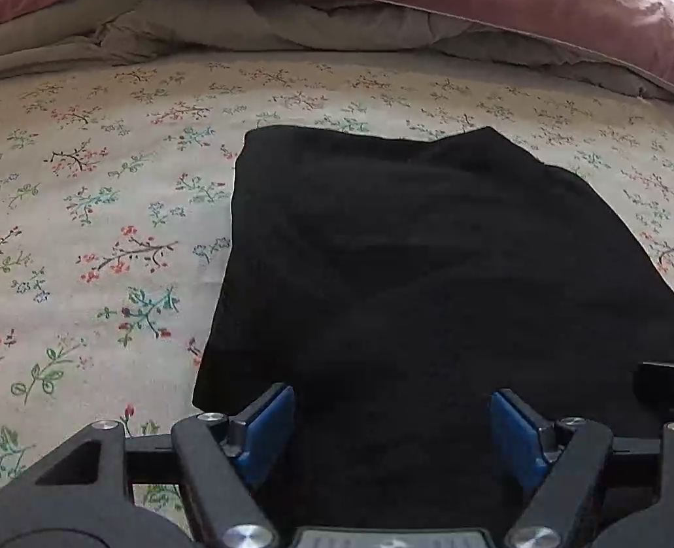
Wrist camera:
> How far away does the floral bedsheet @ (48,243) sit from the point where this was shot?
24.0 cm.
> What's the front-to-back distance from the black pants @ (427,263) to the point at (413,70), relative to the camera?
I'd say 28.7 cm.
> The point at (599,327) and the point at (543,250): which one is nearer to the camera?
Closer: the point at (599,327)
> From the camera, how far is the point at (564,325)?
Its depth is about 20.7 cm.
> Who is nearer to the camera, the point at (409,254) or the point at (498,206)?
The point at (409,254) is closer to the camera.
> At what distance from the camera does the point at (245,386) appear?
Depth: 17.3 cm.
